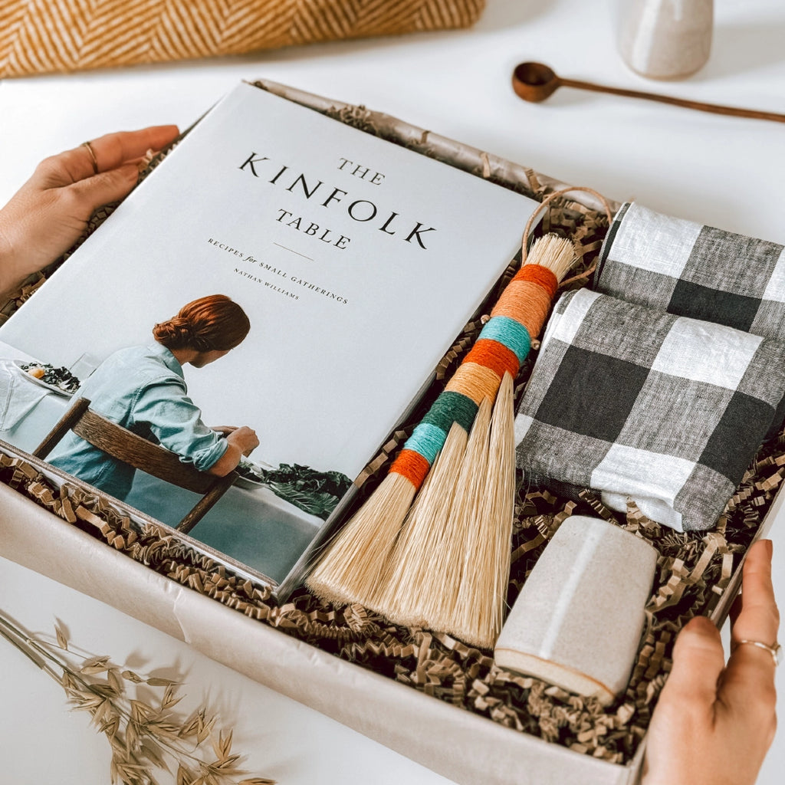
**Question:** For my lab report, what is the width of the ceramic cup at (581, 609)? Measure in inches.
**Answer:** 2.7 in

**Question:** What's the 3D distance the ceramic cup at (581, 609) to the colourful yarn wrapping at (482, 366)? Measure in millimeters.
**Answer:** 172 mm

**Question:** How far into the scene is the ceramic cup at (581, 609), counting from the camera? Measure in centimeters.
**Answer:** 66.7 cm

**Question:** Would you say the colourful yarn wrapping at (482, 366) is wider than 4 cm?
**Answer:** no

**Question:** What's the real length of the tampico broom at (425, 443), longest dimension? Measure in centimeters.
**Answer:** 26.3 cm

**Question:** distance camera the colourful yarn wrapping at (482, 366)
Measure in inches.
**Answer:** 30.1 in

